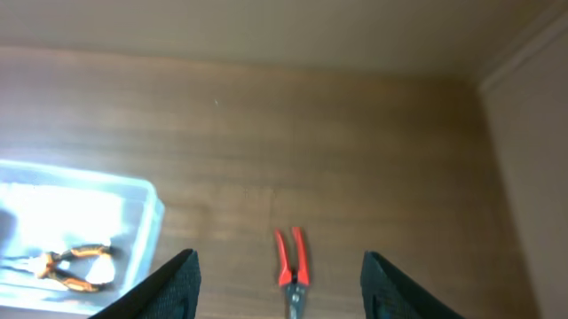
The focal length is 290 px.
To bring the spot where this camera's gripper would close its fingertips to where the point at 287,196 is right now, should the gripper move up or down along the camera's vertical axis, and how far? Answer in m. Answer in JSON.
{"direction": "down", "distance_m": 0.037}

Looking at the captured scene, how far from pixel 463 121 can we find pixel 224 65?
0.557 m

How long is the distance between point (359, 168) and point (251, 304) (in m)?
0.321

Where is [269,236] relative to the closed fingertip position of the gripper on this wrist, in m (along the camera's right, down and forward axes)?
(-0.021, 0.104, 0.419)

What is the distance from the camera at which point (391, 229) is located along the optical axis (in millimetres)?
541

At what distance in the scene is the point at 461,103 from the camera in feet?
2.206

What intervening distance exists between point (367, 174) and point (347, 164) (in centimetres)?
4.5

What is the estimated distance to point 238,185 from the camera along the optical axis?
54.3cm

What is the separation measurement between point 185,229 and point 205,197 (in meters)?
0.066

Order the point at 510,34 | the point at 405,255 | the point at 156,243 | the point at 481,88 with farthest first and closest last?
the point at 481,88 > the point at 510,34 > the point at 405,255 > the point at 156,243

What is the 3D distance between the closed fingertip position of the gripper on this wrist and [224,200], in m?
0.449

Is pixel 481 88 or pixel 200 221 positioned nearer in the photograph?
pixel 200 221

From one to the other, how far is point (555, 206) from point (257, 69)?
62.7cm

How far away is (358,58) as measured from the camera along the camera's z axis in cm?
63.3

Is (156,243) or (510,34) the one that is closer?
(156,243)

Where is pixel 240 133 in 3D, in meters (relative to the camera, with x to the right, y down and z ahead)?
(-0.084, -0.051, 0.584)

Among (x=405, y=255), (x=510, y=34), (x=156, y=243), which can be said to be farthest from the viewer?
(x=510, y=34)

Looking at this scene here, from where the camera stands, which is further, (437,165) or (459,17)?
(437,165)

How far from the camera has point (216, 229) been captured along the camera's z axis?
0.510 m

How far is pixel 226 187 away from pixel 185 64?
0.987ft

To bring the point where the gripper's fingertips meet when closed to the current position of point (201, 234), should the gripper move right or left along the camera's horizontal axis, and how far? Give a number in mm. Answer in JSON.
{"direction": "left", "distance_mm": 139}

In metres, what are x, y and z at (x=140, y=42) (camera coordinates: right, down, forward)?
(-0.295, -0.244, 0.599)

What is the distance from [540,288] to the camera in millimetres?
520

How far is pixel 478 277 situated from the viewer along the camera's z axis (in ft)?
1.713

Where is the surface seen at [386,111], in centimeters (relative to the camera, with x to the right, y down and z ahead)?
(23.5, -10.6, 64.2)

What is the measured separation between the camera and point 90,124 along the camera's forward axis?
0.560 metres

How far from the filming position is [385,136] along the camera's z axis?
0.616 metres
